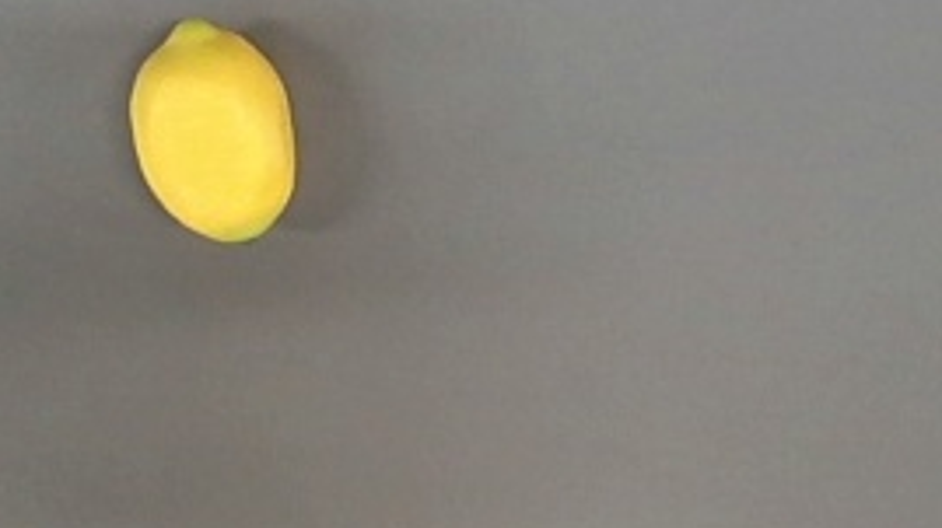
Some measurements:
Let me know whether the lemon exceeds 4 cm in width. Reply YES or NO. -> YES
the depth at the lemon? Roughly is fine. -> 52 cm
